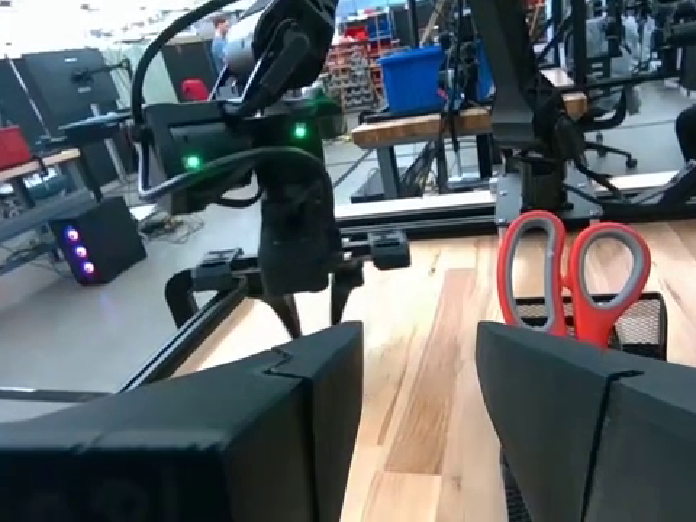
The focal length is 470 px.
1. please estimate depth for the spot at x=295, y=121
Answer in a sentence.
Measured from the camera, the spot at x=295, y=121 is 32.9 centimeters away.
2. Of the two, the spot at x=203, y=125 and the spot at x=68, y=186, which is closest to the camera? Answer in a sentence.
Of the two, the spot at x=203, y=125 and the spot at x=68, y=186, the one nearest the camera is the spot at x=203, y=125.
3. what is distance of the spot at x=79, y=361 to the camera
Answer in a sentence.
The photo places the spot at x=79, y=361 at a depth of 234.2 centimeters.
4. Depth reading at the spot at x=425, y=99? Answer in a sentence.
From the viewpoint of this photo, the spot at x=425, y=99 is 176.4 centimeters away.
